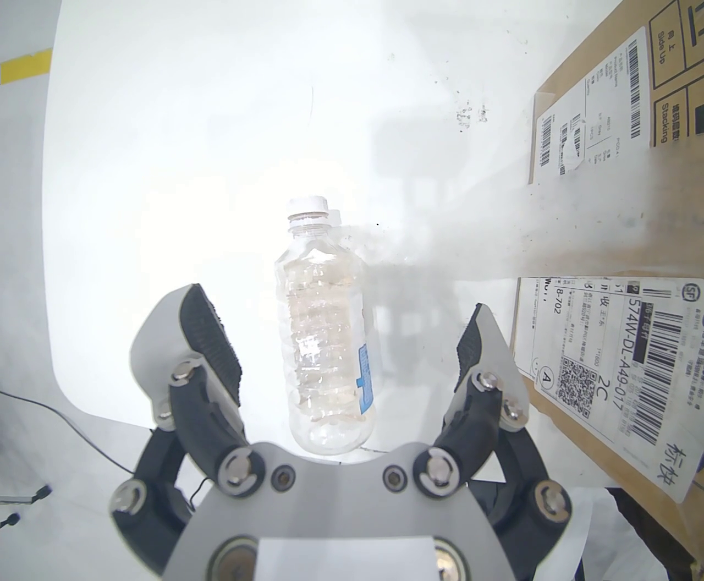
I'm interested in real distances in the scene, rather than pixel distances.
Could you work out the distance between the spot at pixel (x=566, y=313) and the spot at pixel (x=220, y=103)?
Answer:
30.5 cm
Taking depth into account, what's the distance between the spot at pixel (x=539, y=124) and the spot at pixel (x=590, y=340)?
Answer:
15.8 cm
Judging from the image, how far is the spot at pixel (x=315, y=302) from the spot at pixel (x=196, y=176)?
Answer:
16.8 cm
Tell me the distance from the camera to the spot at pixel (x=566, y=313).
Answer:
15.4 cm
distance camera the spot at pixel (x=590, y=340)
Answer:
13.4 cm
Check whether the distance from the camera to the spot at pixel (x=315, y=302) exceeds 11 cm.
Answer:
yes
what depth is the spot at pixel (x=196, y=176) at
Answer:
22.9 cm
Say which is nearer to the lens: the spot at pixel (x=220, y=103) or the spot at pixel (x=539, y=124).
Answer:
the spot at pixel (x=539, y=124)
